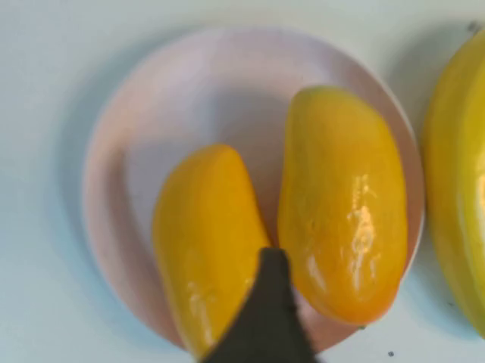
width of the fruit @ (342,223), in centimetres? 6.1
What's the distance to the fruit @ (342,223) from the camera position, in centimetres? 20.7
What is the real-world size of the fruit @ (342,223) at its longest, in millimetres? 113
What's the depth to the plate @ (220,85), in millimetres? 261
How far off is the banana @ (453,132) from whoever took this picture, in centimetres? 23.2
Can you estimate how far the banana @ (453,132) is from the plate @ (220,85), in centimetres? 12.5
